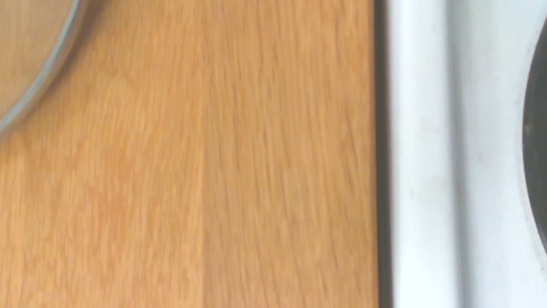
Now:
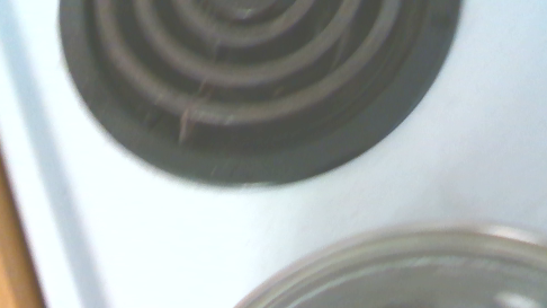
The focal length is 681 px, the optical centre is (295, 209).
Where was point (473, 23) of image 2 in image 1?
out of view
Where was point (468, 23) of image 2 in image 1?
out of view
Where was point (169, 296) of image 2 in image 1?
out of view
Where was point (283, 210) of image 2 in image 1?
out of view
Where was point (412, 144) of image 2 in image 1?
out of view
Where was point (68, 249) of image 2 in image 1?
out of view
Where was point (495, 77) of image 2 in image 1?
out of view
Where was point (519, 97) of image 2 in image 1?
out of view
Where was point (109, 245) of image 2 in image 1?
out of view
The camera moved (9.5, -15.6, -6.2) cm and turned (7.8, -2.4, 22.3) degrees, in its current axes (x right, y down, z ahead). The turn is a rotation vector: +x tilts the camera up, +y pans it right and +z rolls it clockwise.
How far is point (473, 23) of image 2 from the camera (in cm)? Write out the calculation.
Match in image 1: out of view, so can't triangulate
Depth by eye ≈ 30.6 cm
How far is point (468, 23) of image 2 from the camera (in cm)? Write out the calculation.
Match in image 1: out of view, so can't triangulate
Depth by eye ≈ 30.7 cm
